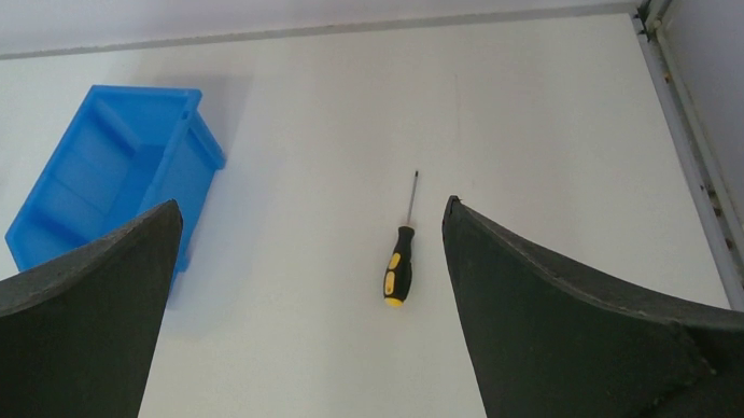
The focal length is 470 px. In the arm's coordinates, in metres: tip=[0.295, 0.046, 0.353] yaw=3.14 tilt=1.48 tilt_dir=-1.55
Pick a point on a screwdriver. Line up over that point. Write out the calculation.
Screwdriver: pixel (397, 275)
Spot straight below the gripper: (392, 378)
Gap right in the picture ≈ 0.015 m
Gap up in the picture ≈ 0.090 m
Picture right, in the arm's axes = (cos(yaw), sin(yaw)) = (cos(3.14), sin(3.14)) = (-1.000, 0.002)
Picture up, in the arm's axes = (-sin(yaw), cos(yaw)) = (-0.002, -1.000)
Move = gap right · picture right + gap up · picture up = 0.015 · (-1.000, 0.002) + 0.090 · (-0.002, -1.000) = (-0.015, -0.090) m
Target = tip + move = (0.295, 0.046) + (-0.015, -0.090) = (0.280, -0.044) m
Length of the move = √((-0.015)² + (-0.090)²) = 0.091 m
Lined up before moving (within 0.02 m)? 0.091 ≥ 0.02, so no
